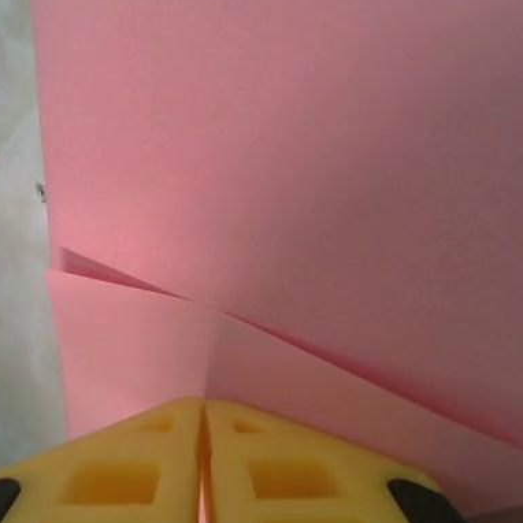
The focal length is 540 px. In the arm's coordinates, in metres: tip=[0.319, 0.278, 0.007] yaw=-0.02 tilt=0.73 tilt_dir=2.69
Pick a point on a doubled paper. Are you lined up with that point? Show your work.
Doubled paper: at (315, 91)
Spot straight below the gripper: (209, 422)
Gap right in the picture ≈ 0.020 m
Gap up in the picture ≈ 0.054 m
Picture right, in the arm's axes = (cos(yaw), sin(yaw)) = (cos(-0.02), sin(-0.02)) = (1.000, -0.020)
Picture up, in the arm's axes = (-sin(yaw), cos(yaw)) = (0.020, 1.000)
Move = gap right × picture right + gap up × picture up = 0.020 × (1.000, -0.020) + 0.054 × (0.020, 1.000) = (0.021, 0.054) m
New position = tip + move = (0.319, 0.278) + (0.021, 0.054) = (0.340, 0.332) m
Distance to move = √(0.021² + 0.054²) = 0.058 m
Lined up (within 0.02 m)? 0.058 ≥ 0.02, so no
